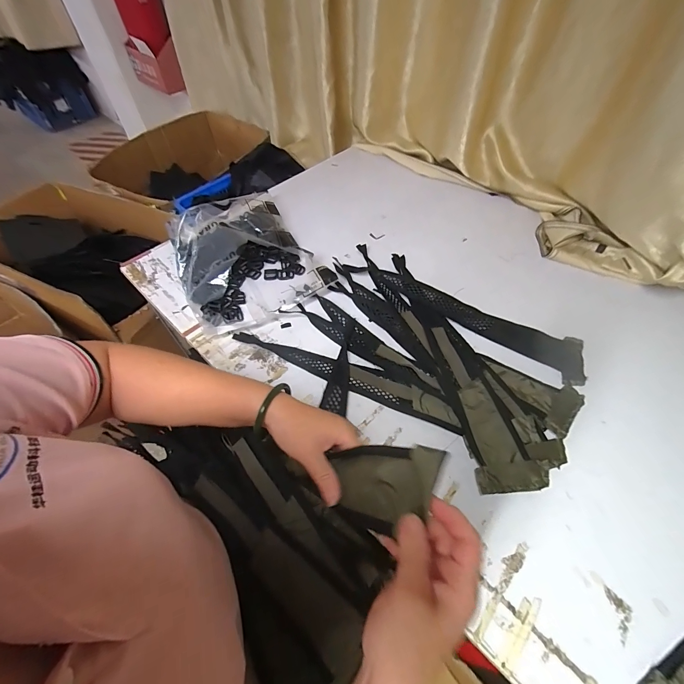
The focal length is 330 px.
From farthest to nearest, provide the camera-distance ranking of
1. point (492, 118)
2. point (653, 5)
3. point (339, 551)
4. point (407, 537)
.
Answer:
point (492, 118) > point (653, 5) > point (339, 551) > point (407, 537)

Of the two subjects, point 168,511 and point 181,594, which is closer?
point 181,594

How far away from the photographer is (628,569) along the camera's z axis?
40.0 centimetres

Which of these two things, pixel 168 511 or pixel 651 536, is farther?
pixel 651 536

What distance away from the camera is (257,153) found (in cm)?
118.1

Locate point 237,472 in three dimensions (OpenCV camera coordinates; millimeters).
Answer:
(-143, 179, 455)

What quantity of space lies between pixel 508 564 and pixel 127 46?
2.156 meters

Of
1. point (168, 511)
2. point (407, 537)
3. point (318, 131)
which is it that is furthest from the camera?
point (318, 131)

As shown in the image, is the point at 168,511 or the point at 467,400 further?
the point at 467,400

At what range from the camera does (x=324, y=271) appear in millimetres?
627

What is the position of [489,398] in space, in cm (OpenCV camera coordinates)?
(22.1, 8.4, 49.4)

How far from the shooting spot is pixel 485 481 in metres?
0.441

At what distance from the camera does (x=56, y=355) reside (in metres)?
0.294

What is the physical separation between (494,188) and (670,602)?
84.6 cm

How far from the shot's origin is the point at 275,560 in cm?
38.1

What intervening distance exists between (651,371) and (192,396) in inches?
28.36

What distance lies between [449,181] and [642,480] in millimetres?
755

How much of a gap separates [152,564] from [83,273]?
3.937 feet

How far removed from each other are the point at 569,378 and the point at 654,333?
21.5 centimetres

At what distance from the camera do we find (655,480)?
45.7cm

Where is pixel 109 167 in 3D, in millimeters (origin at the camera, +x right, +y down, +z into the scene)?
(-947, -711, 1346)

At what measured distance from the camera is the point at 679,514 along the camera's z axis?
0.431 m

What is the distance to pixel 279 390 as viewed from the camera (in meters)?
0.362
